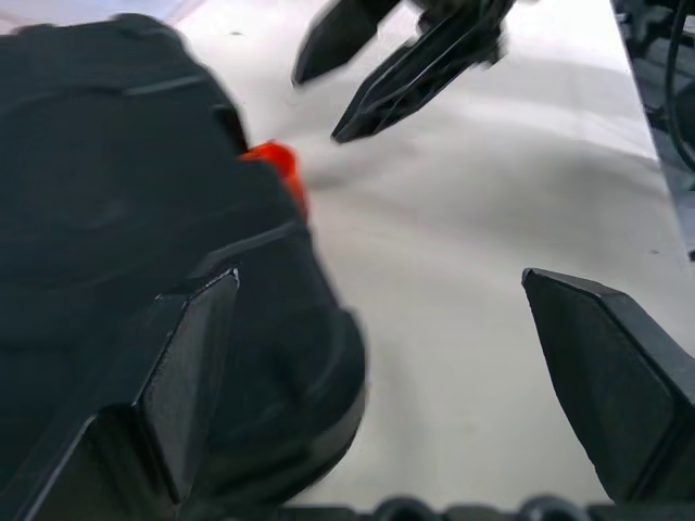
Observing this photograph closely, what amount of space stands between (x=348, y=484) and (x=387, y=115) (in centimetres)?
16.6

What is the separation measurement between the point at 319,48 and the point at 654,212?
0.691 ft

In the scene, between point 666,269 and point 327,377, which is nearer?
point 327,377

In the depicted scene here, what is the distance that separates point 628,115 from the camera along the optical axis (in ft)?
1.02

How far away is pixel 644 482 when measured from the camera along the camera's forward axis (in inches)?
2.50

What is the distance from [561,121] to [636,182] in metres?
0.07

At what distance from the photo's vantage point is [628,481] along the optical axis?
6.7 centimetres

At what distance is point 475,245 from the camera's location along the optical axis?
21.0 cm

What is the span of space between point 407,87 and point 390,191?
2.01 inches

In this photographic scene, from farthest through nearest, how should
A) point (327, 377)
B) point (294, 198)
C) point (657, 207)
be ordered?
point (657, 207) → point (294, 198) → point (327, 377)

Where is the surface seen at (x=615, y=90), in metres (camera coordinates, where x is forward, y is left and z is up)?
(0.334, -0.212, 0.137)

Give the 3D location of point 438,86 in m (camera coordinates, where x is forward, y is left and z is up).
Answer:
(0.208, -0.044, 0.087)

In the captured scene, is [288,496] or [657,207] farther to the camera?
[657,207]

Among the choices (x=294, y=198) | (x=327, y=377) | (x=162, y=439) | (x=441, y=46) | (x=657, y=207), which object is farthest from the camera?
(x=657, y=207)

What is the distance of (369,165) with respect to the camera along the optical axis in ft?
0.76

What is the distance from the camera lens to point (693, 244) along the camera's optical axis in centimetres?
23.1

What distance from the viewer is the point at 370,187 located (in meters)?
0.22

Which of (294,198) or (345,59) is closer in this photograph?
(294,198)

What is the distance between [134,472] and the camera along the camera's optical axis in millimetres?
61

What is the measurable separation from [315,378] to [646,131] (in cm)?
31.4

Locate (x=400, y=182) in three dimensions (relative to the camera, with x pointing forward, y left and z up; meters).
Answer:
(0.226, -0.028, 0.042)

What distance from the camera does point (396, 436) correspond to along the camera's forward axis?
0.493ft

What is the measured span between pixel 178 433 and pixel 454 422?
113 mm
